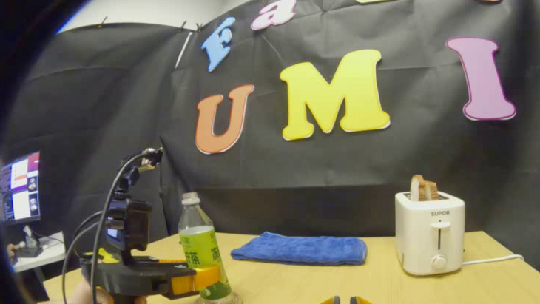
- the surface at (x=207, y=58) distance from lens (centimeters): 130.5
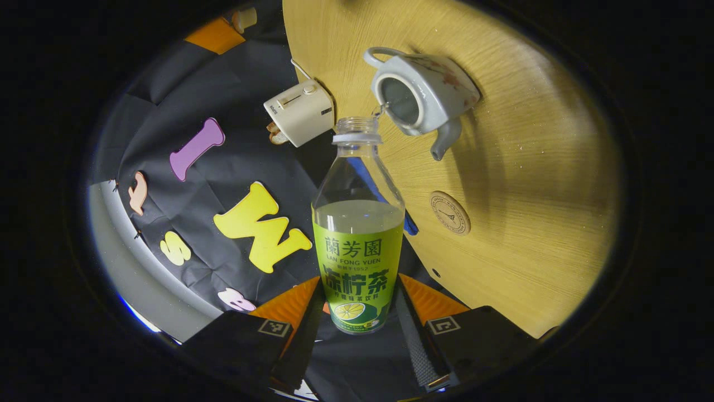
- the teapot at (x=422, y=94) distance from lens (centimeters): 8.7
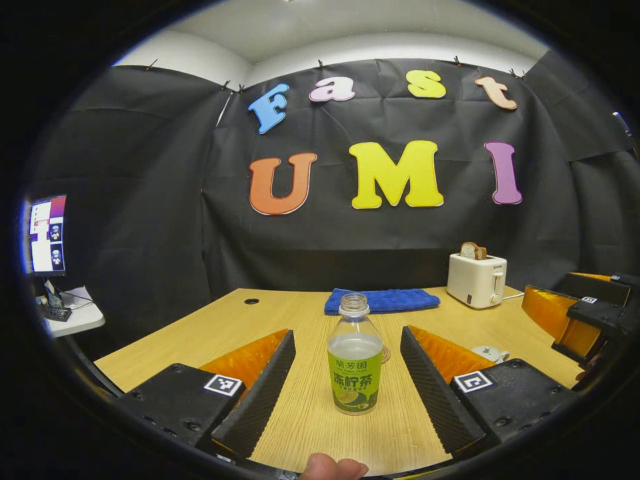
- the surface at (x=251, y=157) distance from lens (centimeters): 69.8
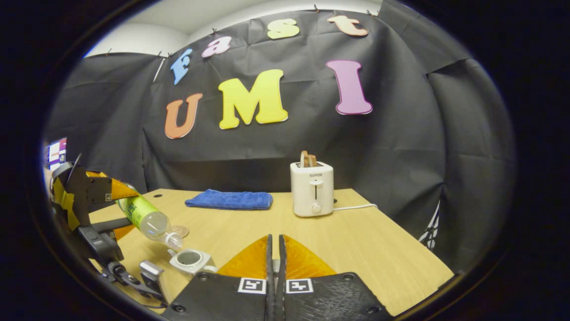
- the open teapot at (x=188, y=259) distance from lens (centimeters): 18.2
